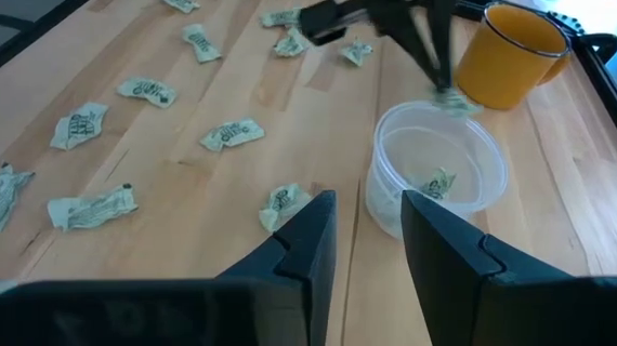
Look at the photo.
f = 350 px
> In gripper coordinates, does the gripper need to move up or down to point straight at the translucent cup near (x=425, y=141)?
down
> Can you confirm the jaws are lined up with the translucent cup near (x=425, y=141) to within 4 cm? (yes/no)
no
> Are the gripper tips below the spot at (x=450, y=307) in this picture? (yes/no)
no
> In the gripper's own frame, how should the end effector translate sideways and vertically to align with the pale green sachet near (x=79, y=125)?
left 24.2 cm; down 3.3 cm
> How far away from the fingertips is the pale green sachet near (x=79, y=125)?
31.5 cm
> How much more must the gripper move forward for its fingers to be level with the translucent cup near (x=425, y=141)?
20.9 cm
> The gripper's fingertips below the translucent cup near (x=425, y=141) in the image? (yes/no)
yes
